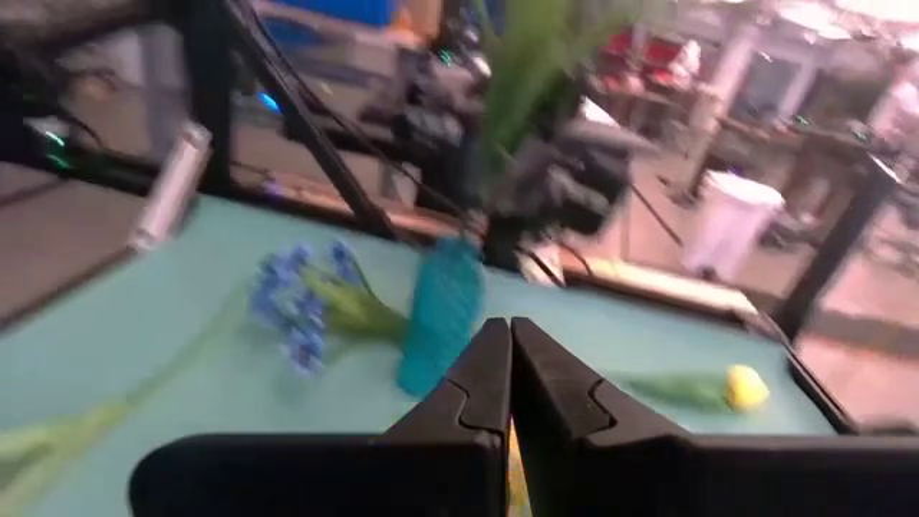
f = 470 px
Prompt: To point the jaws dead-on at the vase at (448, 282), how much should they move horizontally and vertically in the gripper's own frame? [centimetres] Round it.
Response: It's 2 centimetres left and 8 centimetres down in the gripper's frame.

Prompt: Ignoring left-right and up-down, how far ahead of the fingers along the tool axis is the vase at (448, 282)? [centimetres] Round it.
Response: Roughly 22 centimetres ahead of the tips.

